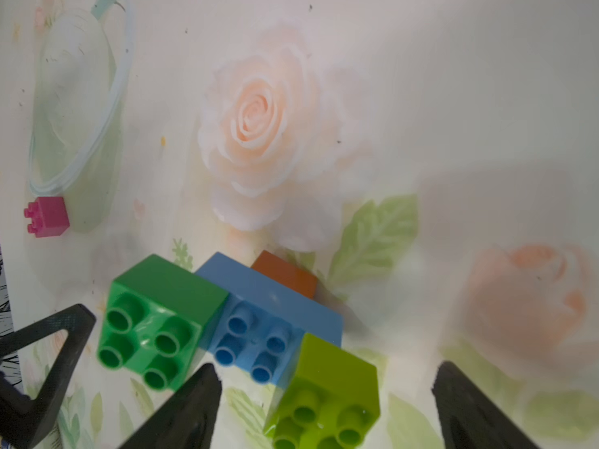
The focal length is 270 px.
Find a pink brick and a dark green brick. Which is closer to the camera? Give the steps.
Pink brick: pixel (48, 217), depth ≈ 27.4 cm
Dark green brick: pixel (155, 299), depth ≈ 9.1 cm
Comparison: 9.1 < 27.4
Closer to the camera: dark green brick
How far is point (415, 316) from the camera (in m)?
0.120
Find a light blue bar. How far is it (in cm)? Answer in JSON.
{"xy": [265, 299], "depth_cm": 11.0}
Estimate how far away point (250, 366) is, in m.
0.110
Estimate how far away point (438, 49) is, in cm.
10.7
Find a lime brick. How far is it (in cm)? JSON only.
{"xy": [332, 379], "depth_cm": 8.7}
